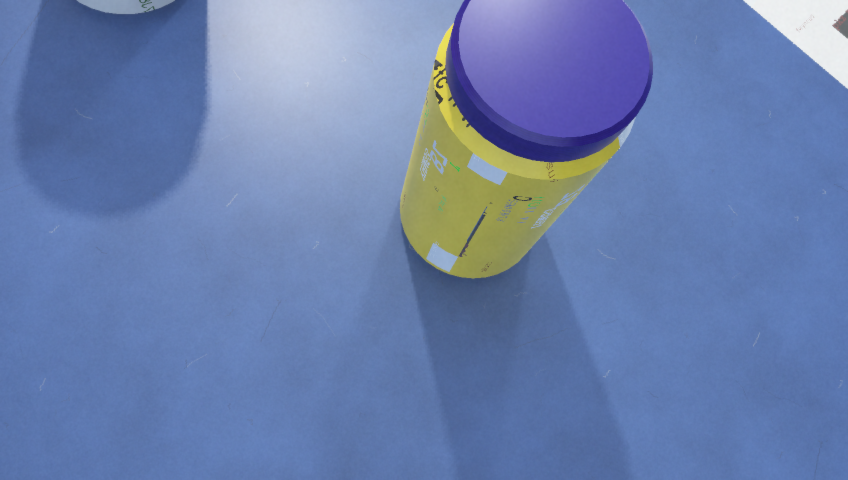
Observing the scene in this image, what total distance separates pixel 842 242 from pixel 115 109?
37.0cm

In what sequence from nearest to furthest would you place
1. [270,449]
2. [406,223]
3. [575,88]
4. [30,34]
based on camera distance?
[575,88] → [270,449] → [406,223] → [30,34]

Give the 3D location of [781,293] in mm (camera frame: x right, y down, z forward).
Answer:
(178, 27, 359)

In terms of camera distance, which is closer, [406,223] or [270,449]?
[270,449]

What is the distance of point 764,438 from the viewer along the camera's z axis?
1.100ft

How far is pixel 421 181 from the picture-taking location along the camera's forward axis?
0.910 ft

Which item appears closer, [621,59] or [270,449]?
[621,59]

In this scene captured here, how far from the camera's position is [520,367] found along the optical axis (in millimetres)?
331

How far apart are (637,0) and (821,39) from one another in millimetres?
109

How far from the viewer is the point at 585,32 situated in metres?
0.217

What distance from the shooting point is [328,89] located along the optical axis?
363 mm

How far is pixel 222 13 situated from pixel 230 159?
0.081 metres

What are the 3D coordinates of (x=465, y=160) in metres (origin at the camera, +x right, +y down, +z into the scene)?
(0.013, -0.025, 0.230)

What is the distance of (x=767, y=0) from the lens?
414 millimetres

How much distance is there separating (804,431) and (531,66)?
24.0 centimetres

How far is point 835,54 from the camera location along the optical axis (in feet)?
1.338

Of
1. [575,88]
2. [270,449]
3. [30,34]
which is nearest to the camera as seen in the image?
[575,88]

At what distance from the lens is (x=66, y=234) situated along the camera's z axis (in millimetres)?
325

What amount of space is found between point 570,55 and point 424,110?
0.191 feet

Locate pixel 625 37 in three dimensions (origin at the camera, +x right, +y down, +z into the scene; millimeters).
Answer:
(61, -61, 218)

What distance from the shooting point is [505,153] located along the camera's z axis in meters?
0.219

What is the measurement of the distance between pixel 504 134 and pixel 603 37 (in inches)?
1.74
